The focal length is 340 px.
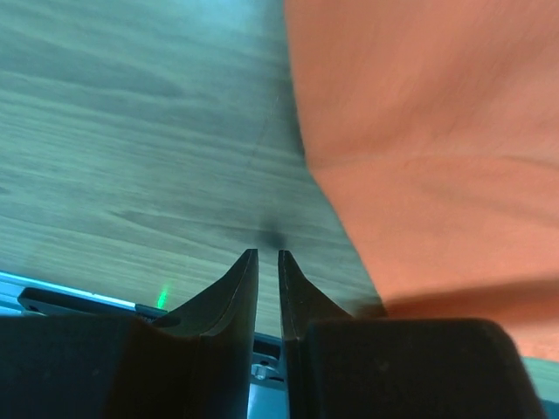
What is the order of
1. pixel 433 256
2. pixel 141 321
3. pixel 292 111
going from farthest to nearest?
pixel 433 256 → pixel 292 111 → pixel 141 321

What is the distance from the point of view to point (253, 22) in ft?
0.27

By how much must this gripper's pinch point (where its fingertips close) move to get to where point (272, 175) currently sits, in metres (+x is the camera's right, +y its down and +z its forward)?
(0.003, -0.032, -0.028)

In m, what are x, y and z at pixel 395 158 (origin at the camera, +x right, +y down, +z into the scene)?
(0.035, -0.017, 0.106)

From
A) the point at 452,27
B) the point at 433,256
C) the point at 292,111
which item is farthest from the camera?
the point at 433,256

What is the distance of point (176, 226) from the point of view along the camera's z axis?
15.5 centimetres

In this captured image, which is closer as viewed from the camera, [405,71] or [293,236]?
[405,71]

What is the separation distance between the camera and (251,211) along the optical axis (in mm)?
138

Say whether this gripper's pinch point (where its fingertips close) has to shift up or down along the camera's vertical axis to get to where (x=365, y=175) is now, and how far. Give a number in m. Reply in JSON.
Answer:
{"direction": "up", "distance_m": 0.032}

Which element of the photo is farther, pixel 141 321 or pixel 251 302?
pixel 251 302

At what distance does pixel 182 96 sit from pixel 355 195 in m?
0.07

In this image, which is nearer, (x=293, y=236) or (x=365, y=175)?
(x=365, y=175)

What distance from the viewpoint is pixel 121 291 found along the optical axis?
223mm

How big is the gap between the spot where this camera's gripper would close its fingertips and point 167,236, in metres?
0.05

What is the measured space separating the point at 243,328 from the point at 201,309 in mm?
20

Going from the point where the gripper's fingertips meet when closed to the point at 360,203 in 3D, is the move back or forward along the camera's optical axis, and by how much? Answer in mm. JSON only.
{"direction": "back", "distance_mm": 25}

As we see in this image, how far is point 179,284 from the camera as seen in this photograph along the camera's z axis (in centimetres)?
20.0

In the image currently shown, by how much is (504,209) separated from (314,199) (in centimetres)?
6.4

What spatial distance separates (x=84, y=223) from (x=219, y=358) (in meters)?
0.14

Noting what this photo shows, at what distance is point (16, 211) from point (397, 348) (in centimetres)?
19.9

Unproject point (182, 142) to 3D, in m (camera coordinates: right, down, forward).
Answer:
(-0.034, -0.024, 0.116)

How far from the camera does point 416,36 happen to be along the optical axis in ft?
0.26

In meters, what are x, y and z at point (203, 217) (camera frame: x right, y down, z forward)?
(-0.033, 0.002, 0.147)

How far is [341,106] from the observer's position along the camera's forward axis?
96 millimetres

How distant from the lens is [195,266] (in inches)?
7.13

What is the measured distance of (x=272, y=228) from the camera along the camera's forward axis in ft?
0.47
